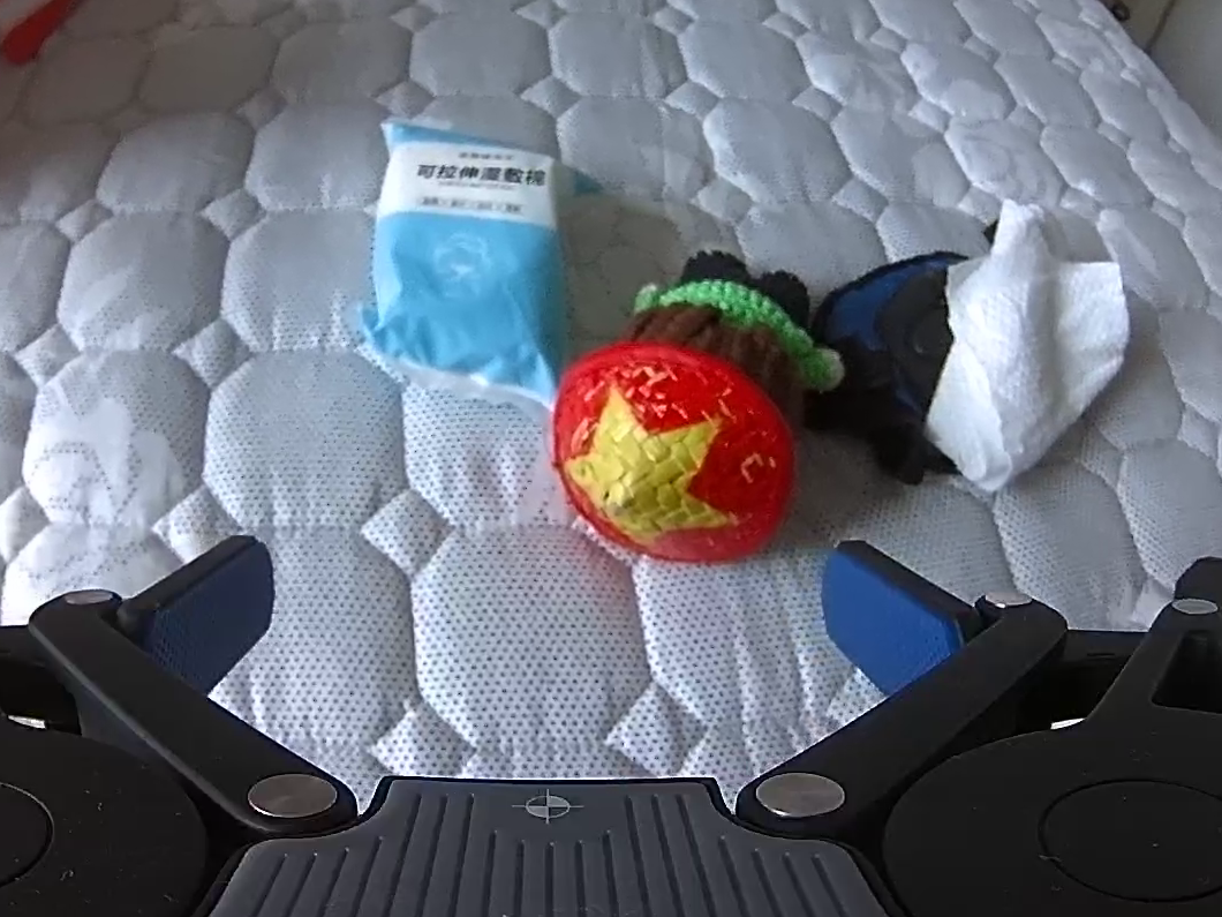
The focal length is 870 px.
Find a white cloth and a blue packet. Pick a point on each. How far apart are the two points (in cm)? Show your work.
White cloth: at (1039, 322), depth ~ 28.6 cm
Blue packet: at (469, 312), depth ~ 27.7 cm
Gap in the image plane ~ 20.9 cm
Depth gap = 28.6 - 27.7 = 0.9 cm
Straight-line distance = sqrt(gap in the image plane**2 + depth gap**2) = sqrt(20.9**2 + 0.9**2) = 20.9 cm
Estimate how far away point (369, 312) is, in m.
0.288
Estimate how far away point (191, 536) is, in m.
0.263
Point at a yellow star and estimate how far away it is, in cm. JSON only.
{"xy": [635, 473], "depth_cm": 23.5}
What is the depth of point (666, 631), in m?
0.257
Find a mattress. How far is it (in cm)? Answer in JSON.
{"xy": [72, 353], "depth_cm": 29.6}
